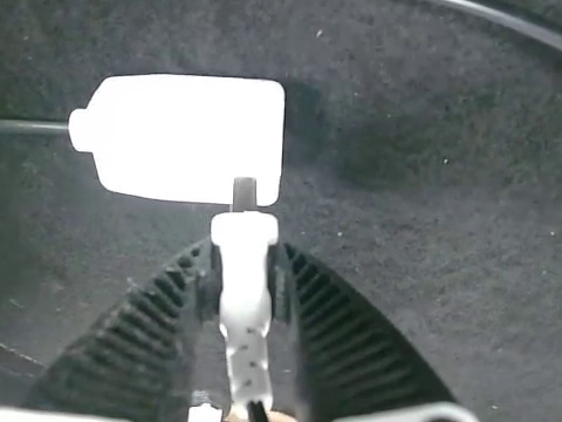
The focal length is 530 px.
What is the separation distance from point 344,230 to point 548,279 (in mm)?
72

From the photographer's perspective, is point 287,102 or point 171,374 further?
point 287,102

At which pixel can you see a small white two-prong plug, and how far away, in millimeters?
(246, 288), 125 millimeters

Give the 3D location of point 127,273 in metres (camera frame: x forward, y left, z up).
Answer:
(0.196, 0.056, -0.023)

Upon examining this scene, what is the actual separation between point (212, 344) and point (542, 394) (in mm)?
140

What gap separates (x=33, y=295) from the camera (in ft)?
0.69

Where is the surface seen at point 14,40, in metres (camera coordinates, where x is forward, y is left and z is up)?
(0.135, 0.069, 0.044)

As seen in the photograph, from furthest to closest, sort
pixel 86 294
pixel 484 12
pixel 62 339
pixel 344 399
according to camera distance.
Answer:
pixel 62 339
pixel 86 294
pixel 484 12
pixel 344 399

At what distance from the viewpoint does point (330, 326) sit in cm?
10.3

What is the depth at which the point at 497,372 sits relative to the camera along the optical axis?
222mm

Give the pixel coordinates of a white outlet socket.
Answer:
[187,135]

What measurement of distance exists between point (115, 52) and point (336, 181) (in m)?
0.07

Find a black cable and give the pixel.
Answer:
(494, 15)

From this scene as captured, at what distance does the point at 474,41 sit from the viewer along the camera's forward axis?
0.416ft

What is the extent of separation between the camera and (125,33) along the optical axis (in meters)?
0.13

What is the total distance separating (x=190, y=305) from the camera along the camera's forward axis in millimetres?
109

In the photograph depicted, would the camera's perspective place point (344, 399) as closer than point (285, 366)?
Yes

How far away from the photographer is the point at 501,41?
126mm

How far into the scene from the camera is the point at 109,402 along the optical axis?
83mm
